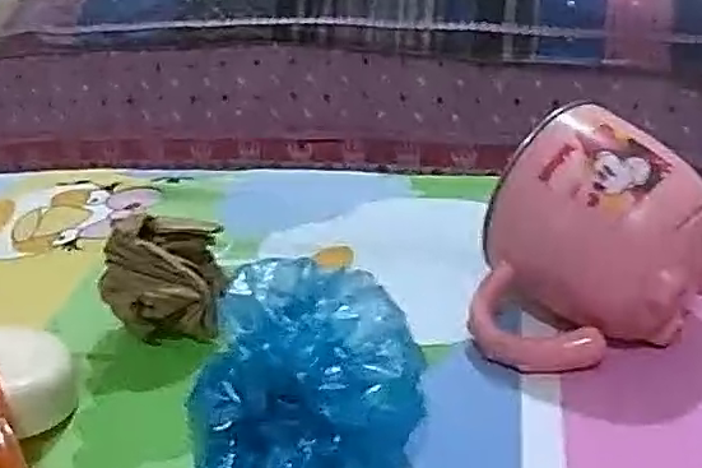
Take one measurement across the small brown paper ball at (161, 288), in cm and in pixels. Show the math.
Real size ≈ 4.7 cm
Endpoints: (152, 342), (173, 219)
Size in the image = sqrt((173 - 152)^2 + (342 - 219)^2) = 125 px
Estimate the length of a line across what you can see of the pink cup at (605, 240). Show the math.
Real size ≈ 9.5 cm
Endpoints: (539, 374), (656, 139)
Size in the image = sqrt((656 - 539)^2 + (374 - 139)^2) = 263 px
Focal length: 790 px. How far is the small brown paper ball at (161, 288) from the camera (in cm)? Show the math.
Depth = focal length * real size / size in the image = 790 * 4.7 / 125 = 29.7 cm
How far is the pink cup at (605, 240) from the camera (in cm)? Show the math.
Depth = focal length * real size / size in the image = 790 * 9.5 / 263 = 28.5 cm
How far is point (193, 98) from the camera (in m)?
1.060
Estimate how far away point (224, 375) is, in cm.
21.5
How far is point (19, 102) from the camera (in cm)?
109.7
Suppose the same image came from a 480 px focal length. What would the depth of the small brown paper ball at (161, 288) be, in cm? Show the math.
Depth = focal length * real size / size in the image = 480 * 4.7 / 125 = 18.0 cm
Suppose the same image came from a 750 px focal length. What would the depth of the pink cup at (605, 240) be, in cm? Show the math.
Depth = focal length * real size / size in the image = 750 * 9.5 / 263 = 27.1 cm
